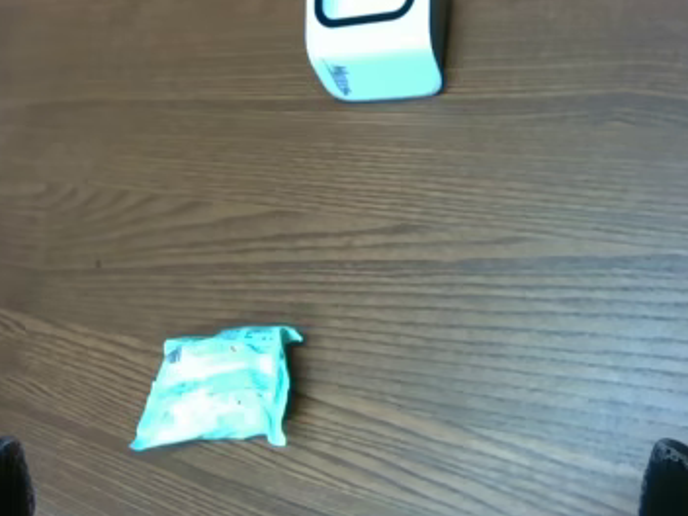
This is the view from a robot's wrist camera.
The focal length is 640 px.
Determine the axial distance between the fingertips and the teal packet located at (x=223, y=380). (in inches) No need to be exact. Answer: 11 in
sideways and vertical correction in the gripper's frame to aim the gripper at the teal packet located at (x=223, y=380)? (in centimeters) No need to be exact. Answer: Left: 7 cm / down: 19 cm
